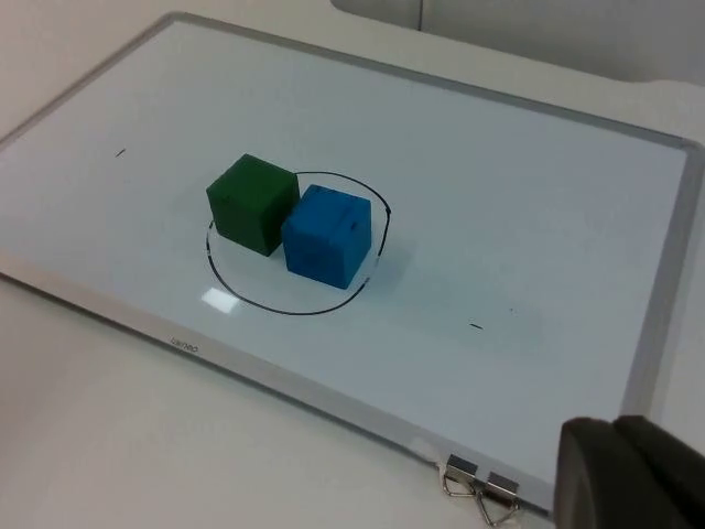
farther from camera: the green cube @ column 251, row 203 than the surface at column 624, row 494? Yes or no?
yes
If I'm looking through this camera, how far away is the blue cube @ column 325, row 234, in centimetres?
46.2cm
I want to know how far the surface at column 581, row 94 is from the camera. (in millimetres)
666mm
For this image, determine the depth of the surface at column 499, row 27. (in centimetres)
75.4cm
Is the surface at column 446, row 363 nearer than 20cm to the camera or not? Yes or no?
no
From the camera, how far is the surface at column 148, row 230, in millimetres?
545mm
